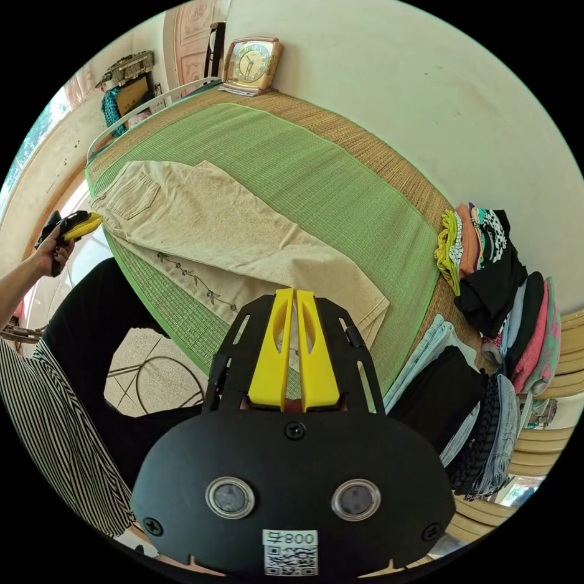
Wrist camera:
Q: For this image, determine the depth of point 232,165.
A: approx. 12.2 in
Q: Could you estimate how far point 238,218 is from the camera?
A: approx. 10.9 in
Q: Checking: how far is point 296,153 from my camera right now?
A: approx. 13.5 in
Q: Using depth, how far is point 360,309 from point 296,153?
A: approx. 14.8 in
